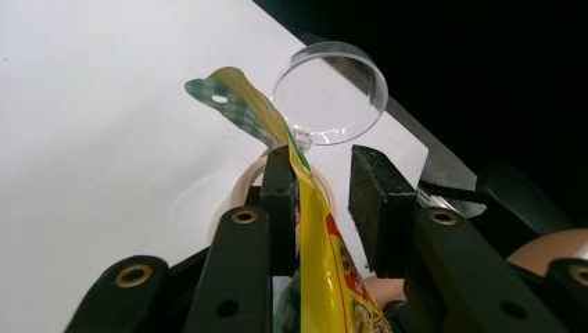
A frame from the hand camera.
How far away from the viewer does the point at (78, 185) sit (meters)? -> Estimated at 0.251 m.
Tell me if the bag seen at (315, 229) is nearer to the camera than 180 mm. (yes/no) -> yes
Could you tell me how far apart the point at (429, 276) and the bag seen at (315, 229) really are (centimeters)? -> My estimate is 3.1 cm.
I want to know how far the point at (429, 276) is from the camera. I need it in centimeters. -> Close to 6.9 cm.
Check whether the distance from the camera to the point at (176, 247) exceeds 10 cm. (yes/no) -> yes
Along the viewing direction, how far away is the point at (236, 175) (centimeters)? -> Maybe 31.9 cm.
